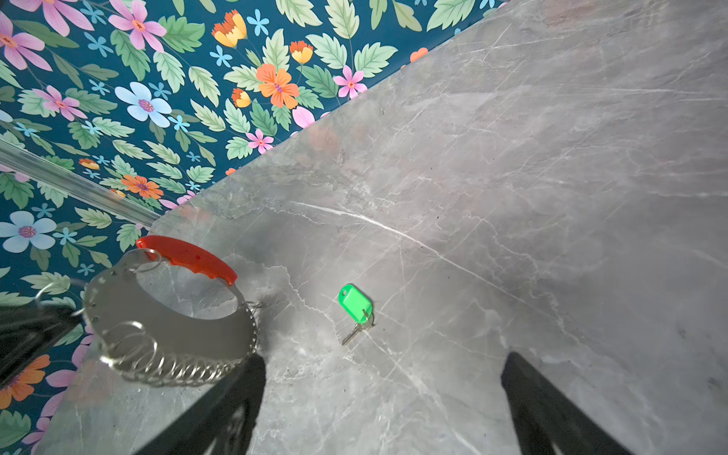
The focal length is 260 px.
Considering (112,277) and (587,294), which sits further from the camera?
(112,277)

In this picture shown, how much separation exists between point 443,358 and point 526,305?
7.1cm

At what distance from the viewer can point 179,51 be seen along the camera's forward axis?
1.423ft

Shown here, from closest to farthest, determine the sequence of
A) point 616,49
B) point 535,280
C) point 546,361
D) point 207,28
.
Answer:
1. point 546,361
2. point 535,280
3. point 616,49
4. point 207,28

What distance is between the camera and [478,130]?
0.282 meters

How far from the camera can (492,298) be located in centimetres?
19.7

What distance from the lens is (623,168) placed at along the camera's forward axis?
193 mm

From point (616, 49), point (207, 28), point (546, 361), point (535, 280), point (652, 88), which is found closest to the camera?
point (546, 361)

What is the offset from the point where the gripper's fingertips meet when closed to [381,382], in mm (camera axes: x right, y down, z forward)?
(1, 75, 115)

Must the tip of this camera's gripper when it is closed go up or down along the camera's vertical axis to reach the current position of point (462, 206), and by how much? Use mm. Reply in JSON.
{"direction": "up", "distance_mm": 63}

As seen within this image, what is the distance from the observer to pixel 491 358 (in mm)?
180

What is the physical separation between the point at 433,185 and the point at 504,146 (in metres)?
0.077

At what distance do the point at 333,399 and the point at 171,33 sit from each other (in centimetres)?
55.9

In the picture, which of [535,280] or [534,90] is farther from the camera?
[534,90]

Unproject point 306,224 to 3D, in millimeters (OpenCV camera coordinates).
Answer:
(-104, 6, 358)

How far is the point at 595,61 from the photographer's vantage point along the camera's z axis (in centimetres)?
25.0

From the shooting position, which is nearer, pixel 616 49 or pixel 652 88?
pixel 652 88

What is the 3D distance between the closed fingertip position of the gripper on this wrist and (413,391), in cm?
12.6

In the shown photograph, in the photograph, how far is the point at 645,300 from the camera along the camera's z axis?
0.155m

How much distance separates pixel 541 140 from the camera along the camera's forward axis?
0.238 m

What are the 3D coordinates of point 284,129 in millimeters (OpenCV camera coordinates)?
(-209, -183, 552)

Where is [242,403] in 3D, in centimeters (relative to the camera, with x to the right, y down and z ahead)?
(-4.4, 5.5, 8.1)

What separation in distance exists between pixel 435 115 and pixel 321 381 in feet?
1.013

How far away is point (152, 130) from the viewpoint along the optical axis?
54.5 centimetres

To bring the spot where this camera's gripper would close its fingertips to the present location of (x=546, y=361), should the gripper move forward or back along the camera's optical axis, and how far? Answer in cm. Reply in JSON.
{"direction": "forward", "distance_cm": 7.0}

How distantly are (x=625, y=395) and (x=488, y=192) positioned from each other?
157 mm

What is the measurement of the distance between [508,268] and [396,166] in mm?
175
